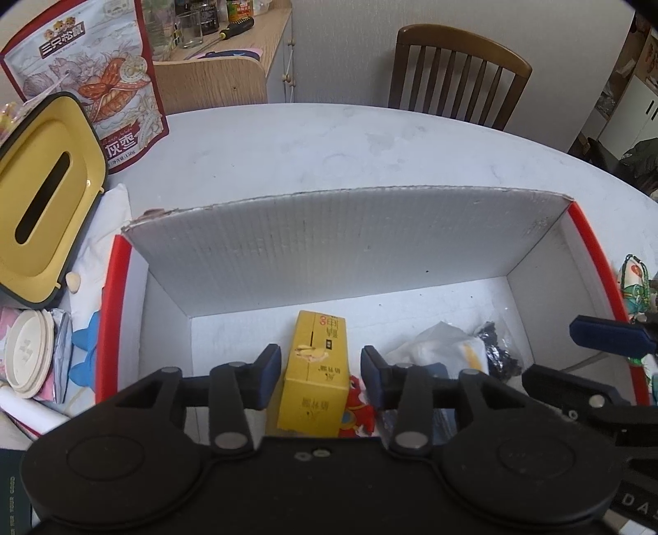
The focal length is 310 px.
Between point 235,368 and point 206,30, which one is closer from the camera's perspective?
point 235,368

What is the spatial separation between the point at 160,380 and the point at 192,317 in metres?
0.137

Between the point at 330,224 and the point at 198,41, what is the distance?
1.992ft

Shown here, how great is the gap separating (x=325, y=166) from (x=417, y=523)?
305 mm

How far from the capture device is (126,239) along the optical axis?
130 mm

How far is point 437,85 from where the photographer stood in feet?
2.579

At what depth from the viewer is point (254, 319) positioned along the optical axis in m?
0.218

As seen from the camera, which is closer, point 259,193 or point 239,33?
point 259,193

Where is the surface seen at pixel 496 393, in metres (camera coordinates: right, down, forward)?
(0.053, 0.034, 0.078)

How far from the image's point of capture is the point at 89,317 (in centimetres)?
20.7

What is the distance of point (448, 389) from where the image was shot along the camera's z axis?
91mm

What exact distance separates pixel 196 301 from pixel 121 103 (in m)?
0.248

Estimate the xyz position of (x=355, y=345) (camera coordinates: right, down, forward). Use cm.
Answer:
(2.3, 4.5, 21.3)

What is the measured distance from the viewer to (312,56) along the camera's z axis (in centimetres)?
78.8

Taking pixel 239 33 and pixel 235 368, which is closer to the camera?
pixel 235 368

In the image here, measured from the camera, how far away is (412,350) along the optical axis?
0.165m

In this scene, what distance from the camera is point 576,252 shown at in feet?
0.504

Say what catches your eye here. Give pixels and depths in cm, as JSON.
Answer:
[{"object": "box", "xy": [576, 264], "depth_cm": 15.5}]
